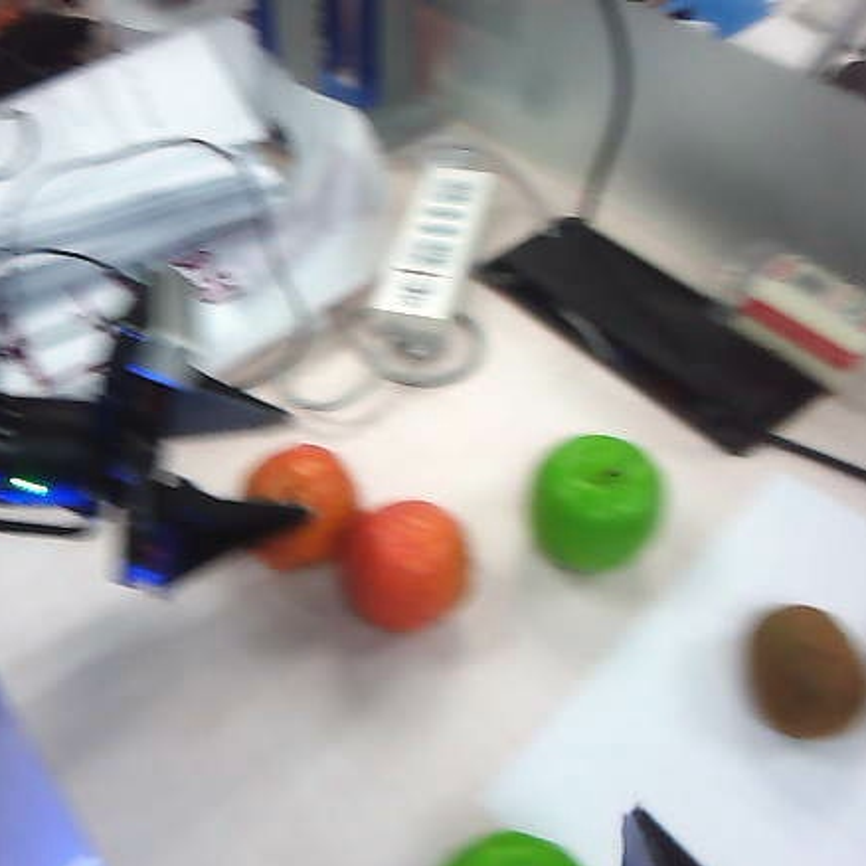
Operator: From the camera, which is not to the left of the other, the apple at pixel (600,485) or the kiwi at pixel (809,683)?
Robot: the kiwi
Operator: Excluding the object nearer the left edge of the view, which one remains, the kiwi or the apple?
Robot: the kiwi
